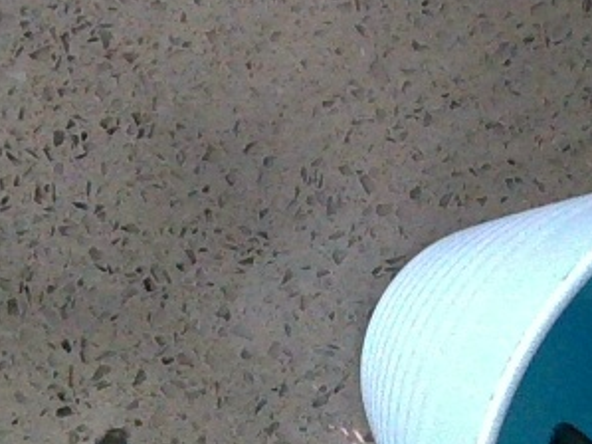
true distance the surface at (x=113, y=264) to the surface at (x=557, y=159) (cm) = 9.5
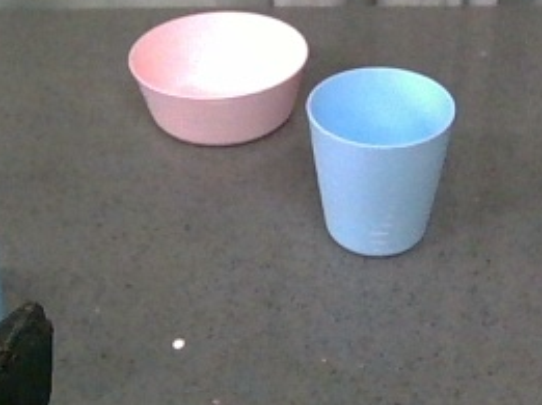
true distance the surface at (x=302, y=221) to the surface at (x=489, y=9) (cm) = 34.6
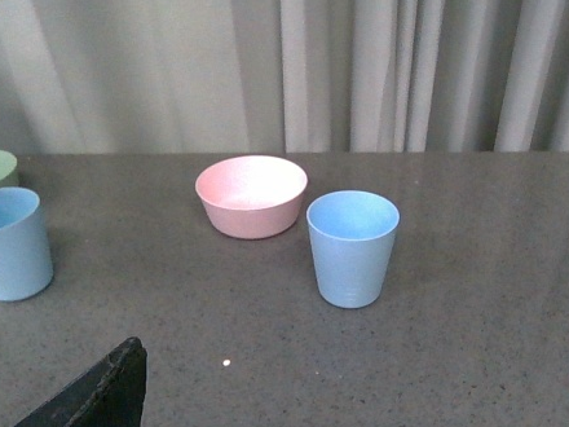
true distance the surface at (x=483, y=342) to the surface at (x=168, y=280) (cm) = 29.1
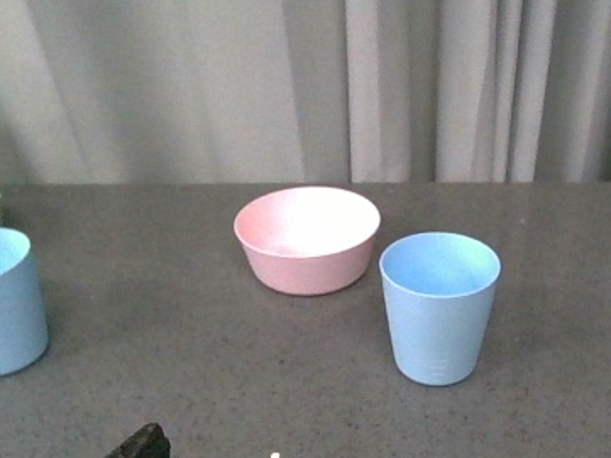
true distance the surface at (x=335, y=210) to the surface at (x=286, y=416) (cm) = 23.5
